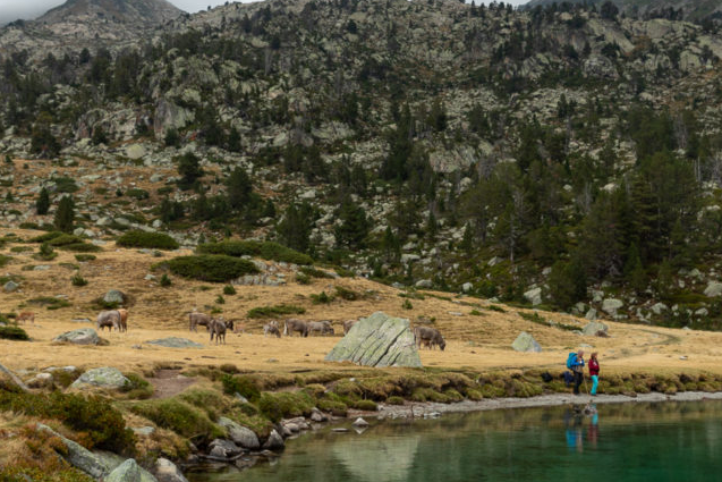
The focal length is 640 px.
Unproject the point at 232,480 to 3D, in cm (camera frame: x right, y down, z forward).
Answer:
(-431, 808, 2117)

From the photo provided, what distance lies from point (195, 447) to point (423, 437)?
10.6 meters

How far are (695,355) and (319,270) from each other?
130 feet

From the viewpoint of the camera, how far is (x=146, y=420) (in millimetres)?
23035

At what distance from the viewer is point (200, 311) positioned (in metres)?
61.2

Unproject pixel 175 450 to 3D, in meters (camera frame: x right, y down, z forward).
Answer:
(-6.49, 7.35, 22.04)

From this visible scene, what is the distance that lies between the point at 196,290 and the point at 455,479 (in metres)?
49.2

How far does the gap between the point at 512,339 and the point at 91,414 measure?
47888 millimetres

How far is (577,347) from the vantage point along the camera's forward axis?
5897cm

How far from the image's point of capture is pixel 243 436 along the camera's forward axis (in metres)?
25.7

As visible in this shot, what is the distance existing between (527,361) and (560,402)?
9.07m

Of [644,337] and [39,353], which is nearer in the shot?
[39,353]

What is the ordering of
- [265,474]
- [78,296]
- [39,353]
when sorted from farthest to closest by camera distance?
[78,296] > [39,353] > [265,474]

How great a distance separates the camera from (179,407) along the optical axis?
24.7 metres

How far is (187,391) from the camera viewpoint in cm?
2723

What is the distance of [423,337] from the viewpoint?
179ft

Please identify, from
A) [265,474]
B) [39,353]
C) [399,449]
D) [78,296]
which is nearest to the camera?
[265,474]

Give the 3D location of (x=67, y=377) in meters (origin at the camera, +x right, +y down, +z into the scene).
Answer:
(-12.46, 5.82, 27.06)

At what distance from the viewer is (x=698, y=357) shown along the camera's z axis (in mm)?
56693

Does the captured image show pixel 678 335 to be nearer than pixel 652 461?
No

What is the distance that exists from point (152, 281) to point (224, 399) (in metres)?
41.5

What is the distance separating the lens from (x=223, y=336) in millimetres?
49772

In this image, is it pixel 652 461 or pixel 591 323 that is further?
pixel 591 323
